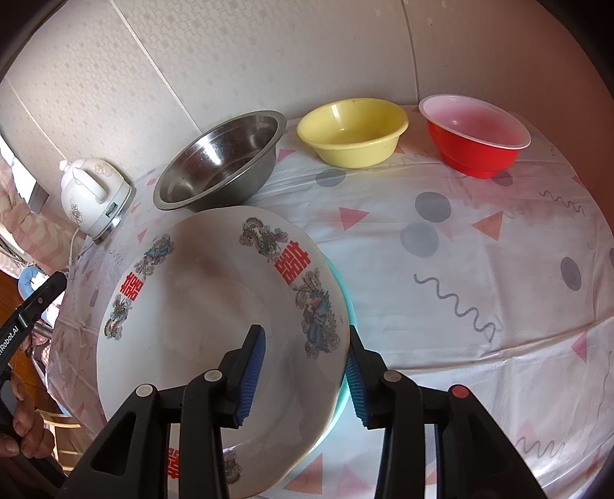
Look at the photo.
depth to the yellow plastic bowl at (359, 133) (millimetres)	243
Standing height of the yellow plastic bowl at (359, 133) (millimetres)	38
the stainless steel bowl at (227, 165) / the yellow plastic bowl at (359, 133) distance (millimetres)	183
